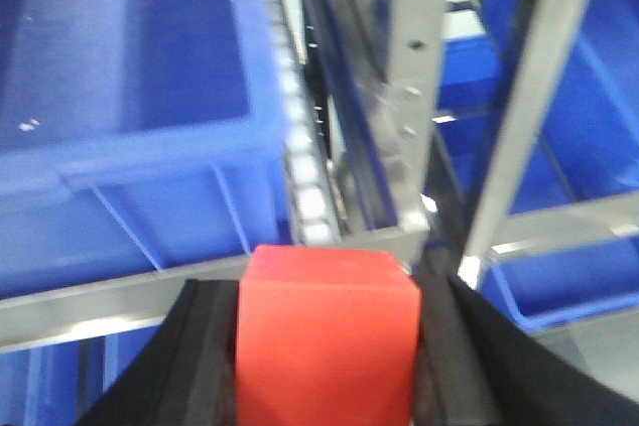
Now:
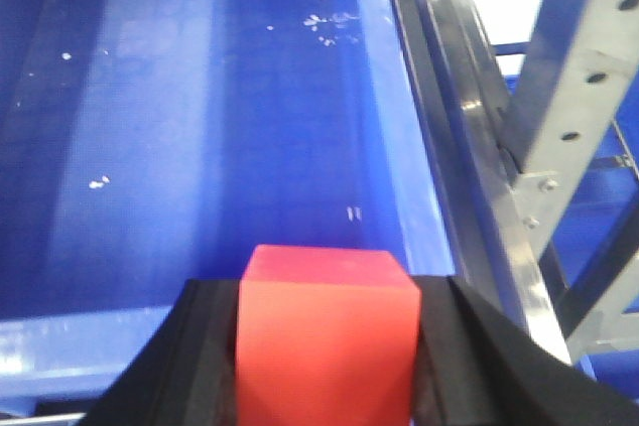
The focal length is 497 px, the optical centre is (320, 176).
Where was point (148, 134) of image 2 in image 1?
[72, 84]
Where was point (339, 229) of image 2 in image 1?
hidden
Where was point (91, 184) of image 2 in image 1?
[21, 126]
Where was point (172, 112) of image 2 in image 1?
[93, 64]
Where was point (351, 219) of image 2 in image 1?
hidden
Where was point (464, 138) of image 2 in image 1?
[347, 65]
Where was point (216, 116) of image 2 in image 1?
[133, 64]
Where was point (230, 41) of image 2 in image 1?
[143, 2]
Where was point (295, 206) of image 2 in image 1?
hidden
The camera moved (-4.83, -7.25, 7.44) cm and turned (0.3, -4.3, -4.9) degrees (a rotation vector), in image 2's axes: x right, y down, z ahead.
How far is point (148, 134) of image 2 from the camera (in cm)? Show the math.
Match in image 1: (72, 84)
Lens distortion: small
Without the rotation = (72, 84) rotated by (-0.3, 4.3, 4.9) degrees = (125, 71)
Parallax in y = 71 - 134 = -63 px
Pixels from centre = 71 - 176 = -105 px
Depth = (focal length * move down - pixels from centre * move ahead) / parallax = (497 * (-7.25) - (-105) * 7.44) / (-63) = (-3603.25 - (-781.2)) / (-63) = -2822.05 / (-63) = 44.8 cm
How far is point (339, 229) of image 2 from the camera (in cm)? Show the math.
Match in image 1: hidden, so can't triangulate
Depth by eye: about 39.3 cm
